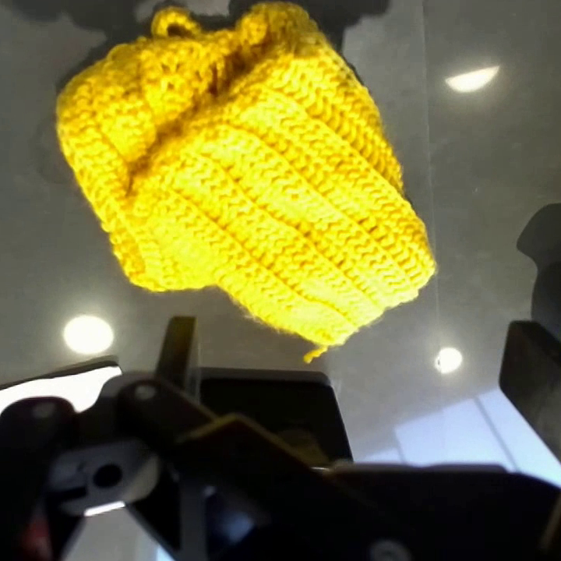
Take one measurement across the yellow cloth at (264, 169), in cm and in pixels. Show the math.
Actual size ~ 15.6 cm
Endpoints: (113, 247), (378, 111)
Size in pixels = sqrt((378 - 113)**2 + (247 - 111)**2) = 298 px
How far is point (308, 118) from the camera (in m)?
0.264
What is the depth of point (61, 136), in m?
0.285
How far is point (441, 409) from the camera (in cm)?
43.8
